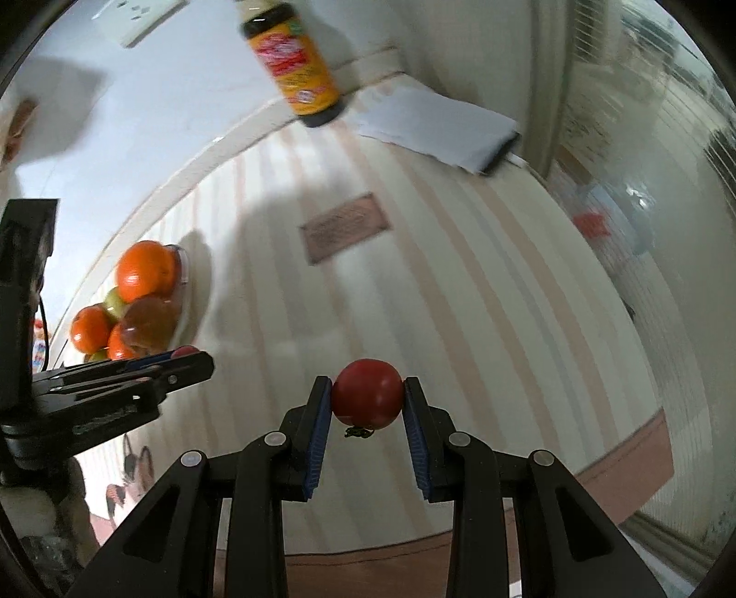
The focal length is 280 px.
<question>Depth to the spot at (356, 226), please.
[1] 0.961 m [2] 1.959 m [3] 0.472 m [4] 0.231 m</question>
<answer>[4]</answer>
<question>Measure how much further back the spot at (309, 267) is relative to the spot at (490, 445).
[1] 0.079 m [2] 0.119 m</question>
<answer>[1]</answer>
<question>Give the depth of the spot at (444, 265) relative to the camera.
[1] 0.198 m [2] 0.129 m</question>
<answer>[1]</answer>
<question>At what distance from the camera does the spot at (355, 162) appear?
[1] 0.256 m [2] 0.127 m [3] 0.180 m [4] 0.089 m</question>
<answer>[1]</answer>
